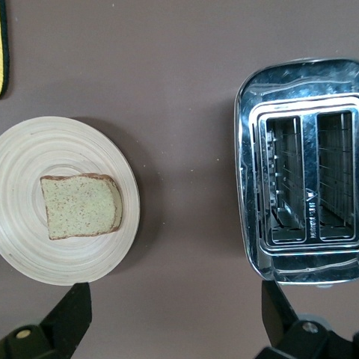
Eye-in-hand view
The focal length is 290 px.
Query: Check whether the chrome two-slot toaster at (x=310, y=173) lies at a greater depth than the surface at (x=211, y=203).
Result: no
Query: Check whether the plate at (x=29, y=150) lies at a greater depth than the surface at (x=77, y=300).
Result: yes
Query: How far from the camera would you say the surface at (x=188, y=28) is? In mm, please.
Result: about 475 mm
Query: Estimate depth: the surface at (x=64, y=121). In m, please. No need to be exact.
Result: about 0.50 m
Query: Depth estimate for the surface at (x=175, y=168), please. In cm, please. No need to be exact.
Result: about 51 cm
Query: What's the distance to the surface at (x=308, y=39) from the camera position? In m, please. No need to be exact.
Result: about 0.45 m
